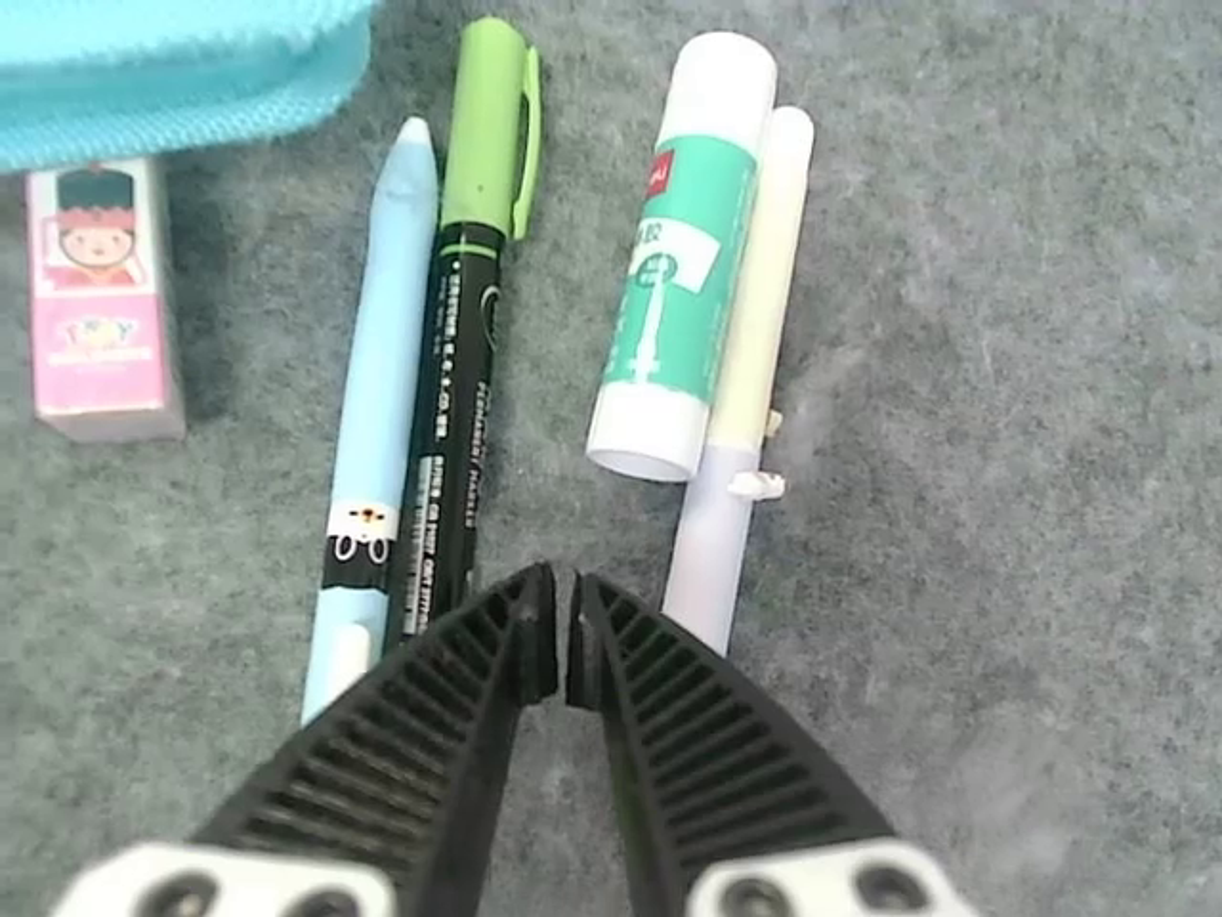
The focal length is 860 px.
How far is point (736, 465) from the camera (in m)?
0.152
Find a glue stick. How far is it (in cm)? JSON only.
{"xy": [676, 258], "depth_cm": 15.0}
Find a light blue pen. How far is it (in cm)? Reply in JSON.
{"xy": [371, 400], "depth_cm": 13.8}
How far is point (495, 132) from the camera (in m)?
0.152
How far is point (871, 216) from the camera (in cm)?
18.2
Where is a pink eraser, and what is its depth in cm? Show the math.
Location: (102, 295)
Edges: (85, 168), (112, 440)
Apparent size = √((112 - 85)² + (440 - 168)²) = 273 px
Physical size ≈ 3.9 cm
Depth = focal length × physical size / apparent size = 860 × 3.9 / 273 = 12.3 cm
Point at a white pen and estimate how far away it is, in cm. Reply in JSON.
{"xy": [745, 371], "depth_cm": 15.5}
